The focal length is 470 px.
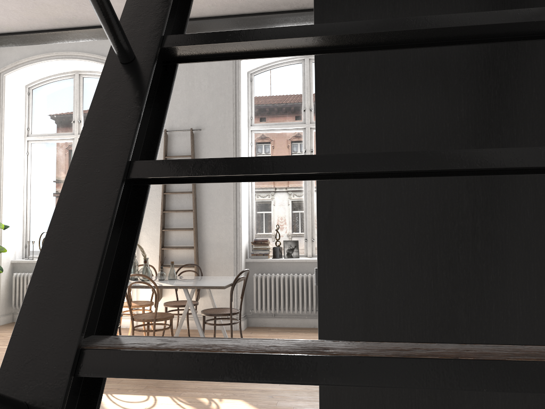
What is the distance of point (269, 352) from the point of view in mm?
472

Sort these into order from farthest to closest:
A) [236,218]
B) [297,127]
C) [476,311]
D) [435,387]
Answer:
[297,127]
[236,218]
[476,311]
[435,387]

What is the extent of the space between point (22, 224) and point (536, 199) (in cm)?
786

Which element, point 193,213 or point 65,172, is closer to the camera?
point 193,213

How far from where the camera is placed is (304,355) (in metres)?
0.46

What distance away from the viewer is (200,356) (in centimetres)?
47

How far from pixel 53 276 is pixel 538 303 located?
1041mm

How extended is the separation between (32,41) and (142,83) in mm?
2557

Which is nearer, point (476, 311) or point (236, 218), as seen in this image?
point (476, 311)

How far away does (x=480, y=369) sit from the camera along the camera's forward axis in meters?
0.43

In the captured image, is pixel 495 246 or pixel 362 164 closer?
pixel 362 164

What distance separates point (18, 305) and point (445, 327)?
7.38m

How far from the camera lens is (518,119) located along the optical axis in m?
1.12

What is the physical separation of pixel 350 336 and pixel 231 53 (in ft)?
2.39

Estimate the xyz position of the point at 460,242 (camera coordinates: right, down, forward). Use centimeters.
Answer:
(45, 8, 113)

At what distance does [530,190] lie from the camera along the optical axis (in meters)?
1.11

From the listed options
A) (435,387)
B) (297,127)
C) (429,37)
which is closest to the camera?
(435,387)

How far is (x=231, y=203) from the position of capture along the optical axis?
654 centimetres

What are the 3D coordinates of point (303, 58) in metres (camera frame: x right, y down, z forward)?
(0.46, -2.21, 6.97)

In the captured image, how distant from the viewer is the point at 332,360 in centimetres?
45

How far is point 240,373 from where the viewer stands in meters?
0.46

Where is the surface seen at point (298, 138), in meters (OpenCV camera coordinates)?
(0.39, -1.03, 6.96)

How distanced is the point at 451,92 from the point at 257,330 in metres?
5.63
